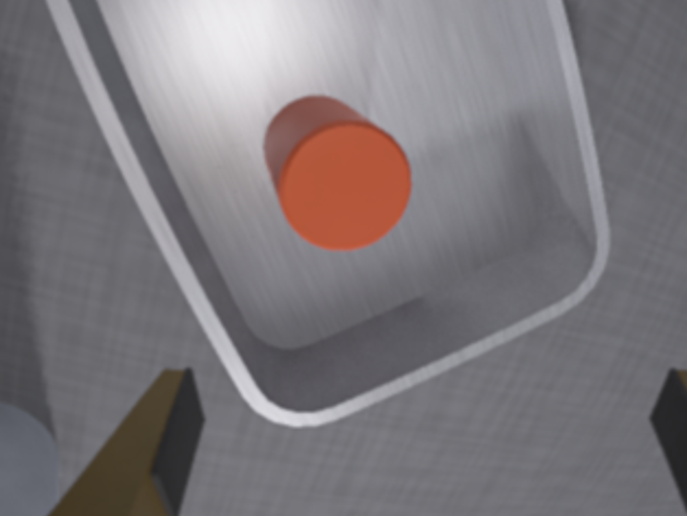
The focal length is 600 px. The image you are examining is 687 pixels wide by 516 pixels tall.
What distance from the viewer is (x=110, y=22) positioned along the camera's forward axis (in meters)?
0.17

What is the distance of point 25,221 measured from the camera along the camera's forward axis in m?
0.20

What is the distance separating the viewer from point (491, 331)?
20.0cm

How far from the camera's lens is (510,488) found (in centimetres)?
29.9

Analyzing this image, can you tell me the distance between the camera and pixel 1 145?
0.18m

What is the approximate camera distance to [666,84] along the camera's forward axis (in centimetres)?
22.6

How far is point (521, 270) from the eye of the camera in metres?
0.23

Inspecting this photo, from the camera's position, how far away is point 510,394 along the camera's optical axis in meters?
0.27

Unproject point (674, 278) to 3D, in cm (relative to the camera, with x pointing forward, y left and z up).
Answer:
(26.9, -16.5, -1.1)

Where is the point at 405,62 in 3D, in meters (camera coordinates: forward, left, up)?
(0.199, -0.021, 0.068)
